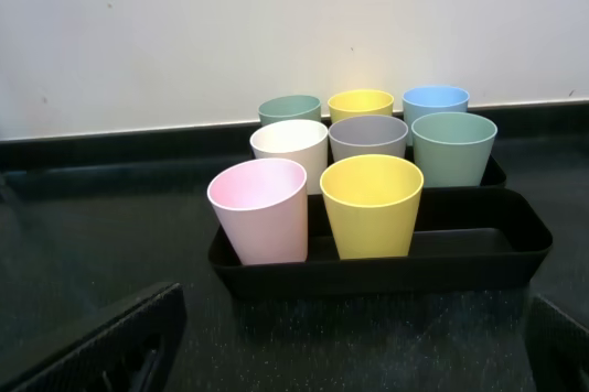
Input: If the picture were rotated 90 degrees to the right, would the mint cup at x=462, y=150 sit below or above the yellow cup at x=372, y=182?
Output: below
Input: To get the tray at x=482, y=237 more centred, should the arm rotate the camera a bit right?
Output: yes
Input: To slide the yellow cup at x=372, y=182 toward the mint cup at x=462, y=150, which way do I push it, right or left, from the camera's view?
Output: right
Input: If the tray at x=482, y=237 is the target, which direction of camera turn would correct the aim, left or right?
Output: right
